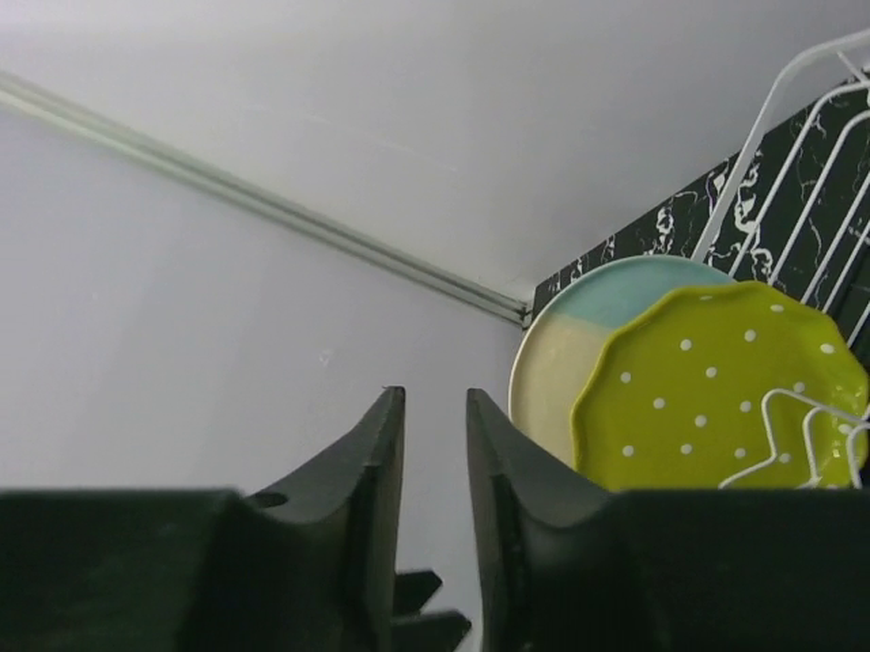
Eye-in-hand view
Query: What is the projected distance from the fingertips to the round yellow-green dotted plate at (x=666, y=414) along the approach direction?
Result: 9.3 cm
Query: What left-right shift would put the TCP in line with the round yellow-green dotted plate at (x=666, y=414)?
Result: right 14.4 cm
